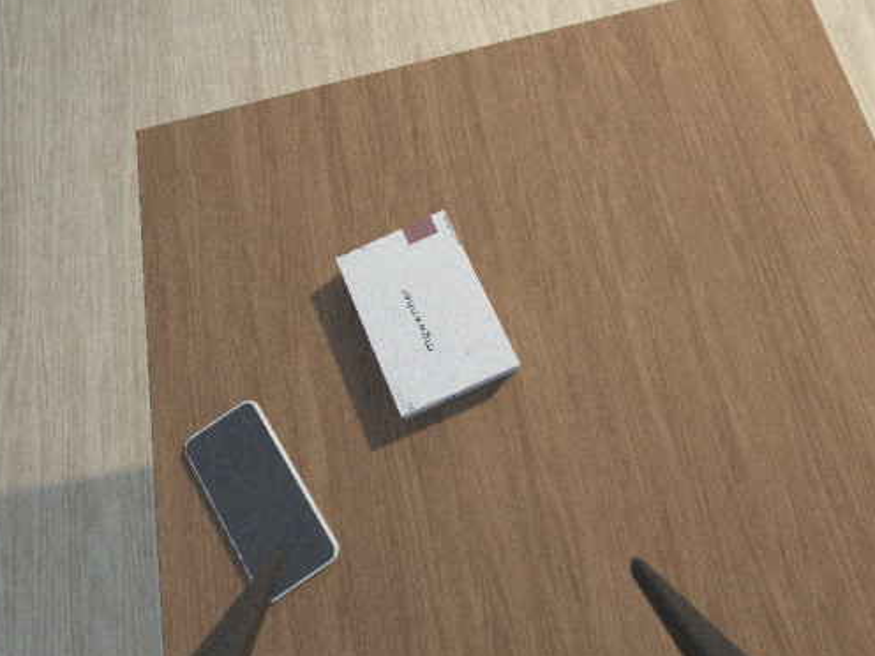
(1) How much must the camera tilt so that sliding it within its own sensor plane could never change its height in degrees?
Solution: approx. 13 deg
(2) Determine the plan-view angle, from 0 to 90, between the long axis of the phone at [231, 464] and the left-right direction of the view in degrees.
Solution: approx. 55 deg
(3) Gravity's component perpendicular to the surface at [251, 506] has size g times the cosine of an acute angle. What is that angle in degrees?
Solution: approx. 0 deg
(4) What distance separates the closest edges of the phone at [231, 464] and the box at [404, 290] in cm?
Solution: approx. 10 centimetres
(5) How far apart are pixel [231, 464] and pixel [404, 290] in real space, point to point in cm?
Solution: approx. 21 centimetres
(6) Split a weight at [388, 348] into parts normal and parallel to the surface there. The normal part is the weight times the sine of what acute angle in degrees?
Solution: approx. 90 deg
